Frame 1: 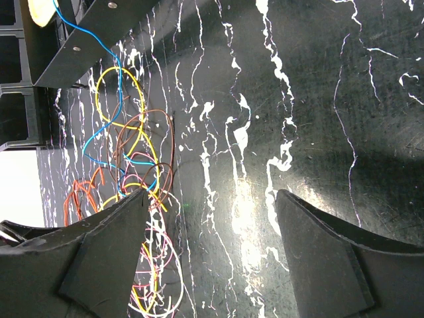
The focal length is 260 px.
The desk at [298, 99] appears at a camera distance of 18 centimeters.
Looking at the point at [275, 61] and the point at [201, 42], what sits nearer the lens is the point at [275, 61].
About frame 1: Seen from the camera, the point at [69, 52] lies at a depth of 31 centimeters.
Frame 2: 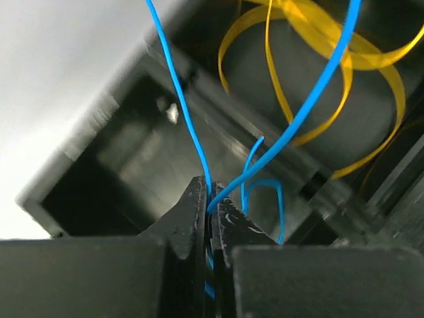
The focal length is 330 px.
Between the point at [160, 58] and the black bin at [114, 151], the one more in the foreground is the point at [160, 58].
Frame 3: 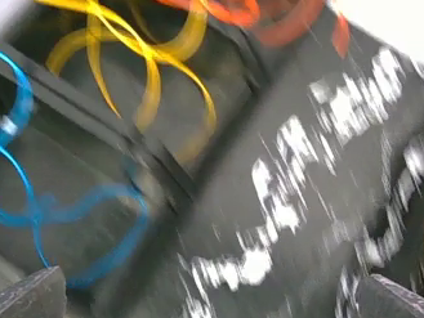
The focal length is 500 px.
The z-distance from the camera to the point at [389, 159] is 46 centimeters.
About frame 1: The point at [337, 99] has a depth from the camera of 17 centimeters.
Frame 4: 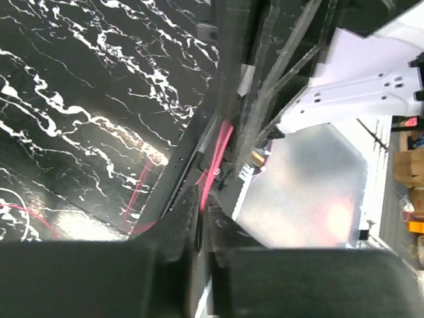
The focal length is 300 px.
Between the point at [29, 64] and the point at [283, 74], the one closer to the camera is the point at [283, 74].
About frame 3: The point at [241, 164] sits 44 centimeters from the camera.
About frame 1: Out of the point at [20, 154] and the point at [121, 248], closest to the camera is the point at [121, 248].
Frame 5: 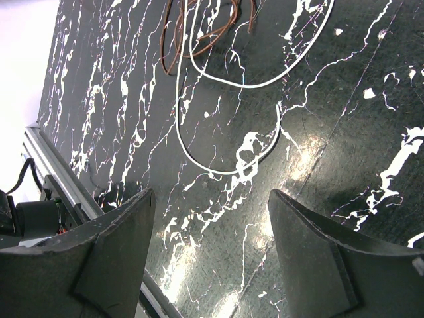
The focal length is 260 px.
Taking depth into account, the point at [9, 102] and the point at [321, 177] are 70 centimeters apart.
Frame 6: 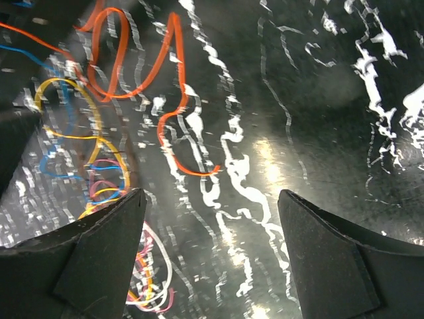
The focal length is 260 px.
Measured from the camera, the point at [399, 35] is 16 centimeters away.
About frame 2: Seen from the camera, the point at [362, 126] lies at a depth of 24 centimeters.
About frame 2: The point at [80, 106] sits 29 centimeters from the camera.
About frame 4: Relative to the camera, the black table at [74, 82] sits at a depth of 47 centimeters.
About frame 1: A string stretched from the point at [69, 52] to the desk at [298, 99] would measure 28 centimeters.
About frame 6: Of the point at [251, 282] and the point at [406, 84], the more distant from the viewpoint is the point at [251, 282].
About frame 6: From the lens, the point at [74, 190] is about 39 centimeters away.
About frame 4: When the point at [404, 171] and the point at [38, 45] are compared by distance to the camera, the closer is the point at [38, 45].
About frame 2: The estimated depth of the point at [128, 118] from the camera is 22 centimeters.
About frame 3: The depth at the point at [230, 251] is 41 centimeters.
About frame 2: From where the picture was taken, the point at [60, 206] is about 21 centimeters away.
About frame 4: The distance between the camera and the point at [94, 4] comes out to 52 centimeters.
